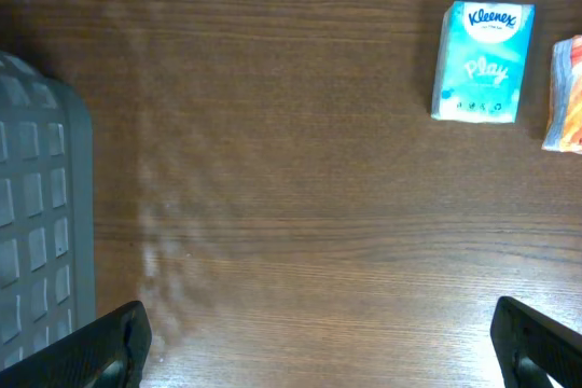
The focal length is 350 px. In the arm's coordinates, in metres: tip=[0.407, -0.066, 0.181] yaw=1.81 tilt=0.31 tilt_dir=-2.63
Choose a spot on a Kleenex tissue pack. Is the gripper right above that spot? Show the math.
Kleenex tissue pack: pixel (486, 27)
Spot straight below the gripper: (342, 199)
Error right in the picture ≈ 0.093 m
Error up in the picture ≈ 0.121 m
Picture right, in the arm's axes = (cos(yaw), sin(yaw)) = (cos(1.81), sin(1.81)) = (-0.237, 0.972)
Picture up, in the arm's axes = (-sin(yaw), cos(yaw)) = (-0.972, -0.237)
Move = error right × picture right + error up × picture up = 0.093 × (-0.237, 0.972) + 0.121 × (-0.972, -0.237) = (-0.140, 0.062) m
New position = tip + move = (0.407, -0.066) + (-0.140, 0.062) = (0.267, -0.004) m
Distance to move = √((-0.140)² + 0.062²) = 0.153 m
Lined up (within 0.02 m)? 0.153 ≥ 0.02, so no
